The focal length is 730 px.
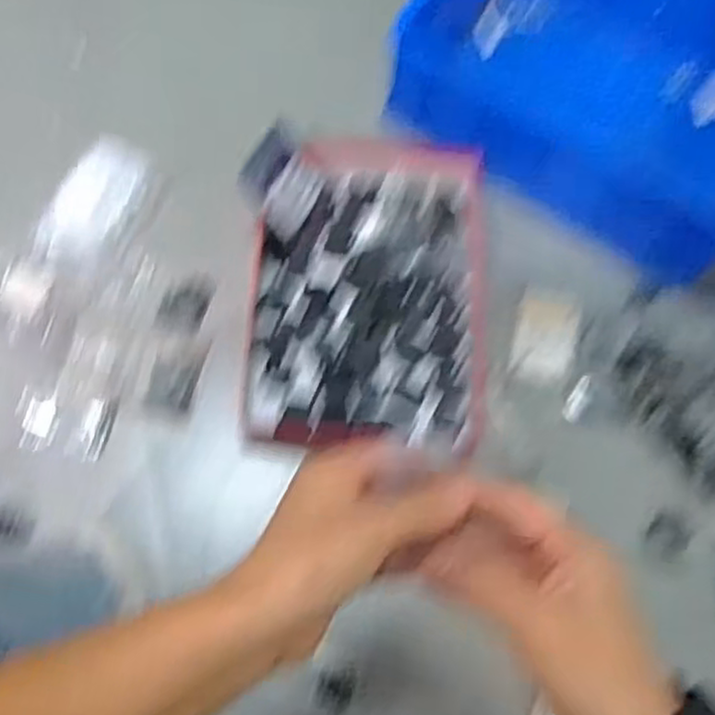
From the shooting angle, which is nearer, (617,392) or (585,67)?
(617,392)

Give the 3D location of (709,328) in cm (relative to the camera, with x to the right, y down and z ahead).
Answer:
(34.6, -3.0, 79.5)

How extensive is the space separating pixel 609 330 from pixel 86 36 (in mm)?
1101

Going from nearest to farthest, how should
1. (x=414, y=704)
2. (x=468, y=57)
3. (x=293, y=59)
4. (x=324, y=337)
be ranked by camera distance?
(x=414, y=704)
(x=324, y=337)
(x=468, y=57)
(x=293, y=59)

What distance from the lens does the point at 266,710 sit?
66.6 cm

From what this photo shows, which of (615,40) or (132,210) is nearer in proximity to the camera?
(132,210)

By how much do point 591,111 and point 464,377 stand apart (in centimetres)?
40.1

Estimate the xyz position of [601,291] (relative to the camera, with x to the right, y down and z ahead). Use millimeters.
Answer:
(252, -71, 823)

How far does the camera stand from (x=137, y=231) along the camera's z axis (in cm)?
80.9

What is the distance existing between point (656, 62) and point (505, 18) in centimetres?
18.4

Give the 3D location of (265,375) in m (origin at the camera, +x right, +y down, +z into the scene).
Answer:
(-0.100, 0.018, 0.764)

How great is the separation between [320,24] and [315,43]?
0.123ft

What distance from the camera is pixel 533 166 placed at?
879 mm

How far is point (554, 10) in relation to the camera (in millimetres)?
899

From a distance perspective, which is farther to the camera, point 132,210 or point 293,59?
point 293,59

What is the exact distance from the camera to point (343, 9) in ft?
4.749

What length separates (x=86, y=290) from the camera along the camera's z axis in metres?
0.754

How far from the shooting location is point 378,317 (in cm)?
78.8

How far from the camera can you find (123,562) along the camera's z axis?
709 mm

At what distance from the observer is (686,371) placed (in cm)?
78.3

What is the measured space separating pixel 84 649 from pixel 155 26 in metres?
1.380

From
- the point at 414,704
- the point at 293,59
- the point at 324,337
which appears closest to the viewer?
the point at 414,704

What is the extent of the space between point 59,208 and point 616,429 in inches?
24.94
